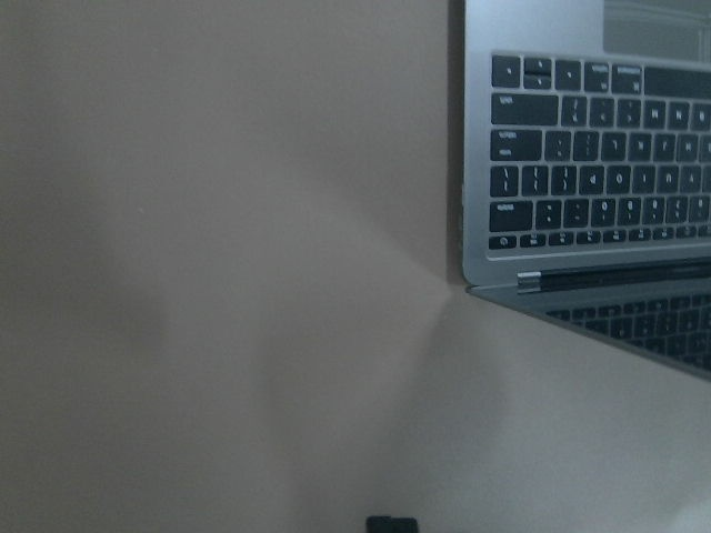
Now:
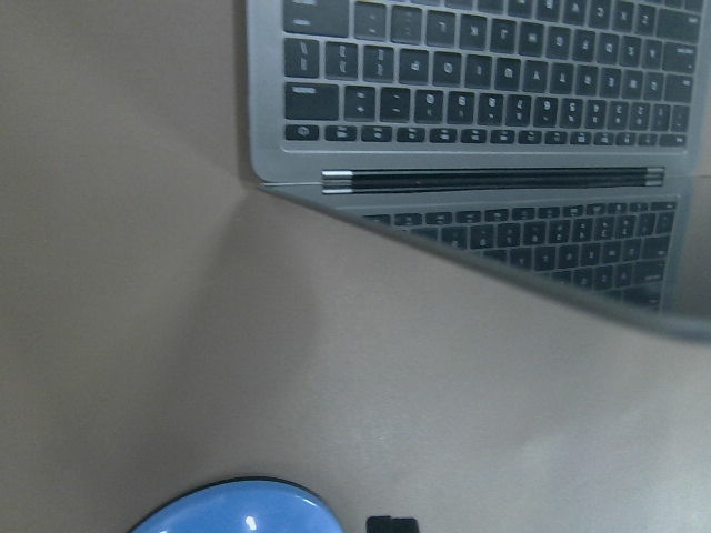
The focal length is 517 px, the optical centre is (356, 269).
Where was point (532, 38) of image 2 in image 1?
[688, 147]
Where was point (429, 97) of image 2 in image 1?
[603, 204]
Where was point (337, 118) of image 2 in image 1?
[530, 228]
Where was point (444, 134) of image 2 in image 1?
[616, 235]
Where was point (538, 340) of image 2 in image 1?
[691, 415]
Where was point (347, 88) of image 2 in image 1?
[538, 202]
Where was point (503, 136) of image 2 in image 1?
[664, 232]
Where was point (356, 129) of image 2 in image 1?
[544, 236]
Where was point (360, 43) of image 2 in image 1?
[550, 165]
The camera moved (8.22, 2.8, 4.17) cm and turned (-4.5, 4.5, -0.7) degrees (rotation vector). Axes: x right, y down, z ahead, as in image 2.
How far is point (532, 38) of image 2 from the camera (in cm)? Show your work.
In image 1: (688, 147)
Lens distortion: small
Without the rotation = (688, 147) rotated by (4.5, -4.5, 0.7) degrees = (641, 114)
Shift in x = 641 − 532 = 109 px
Pixels from centre = 641 − 356 = 285 px
Depth = (focal length × move right − pixels from centre × move ahead) ÷ shift = (517 × 8.22 − 285 × 4.17) ÷ 109 = (4249.74 − 1188.45) ÷ 109 = 3061.29 ÷ 109 = 28.1 cm
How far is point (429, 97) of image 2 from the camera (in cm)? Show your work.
In image 1: (603, 204)
Lens distortion: small
Without the rotation = (603, 204) rotated by (4.5, -4.5, 0.7) degrees = (559, 168)
Shift in x = 559 − 429 = 130 px
Pixels from centre = 559 − 356 = 203 px
Depth = (focal length × move right − pixels from centre × move ahead) ÷ shift = (517 × 8.22 − 203 × 4.17) ÷ 130 = (4249.74 − 846.51) ÷ 130 = 3403.23 ÷ 130 = 26.2 cm
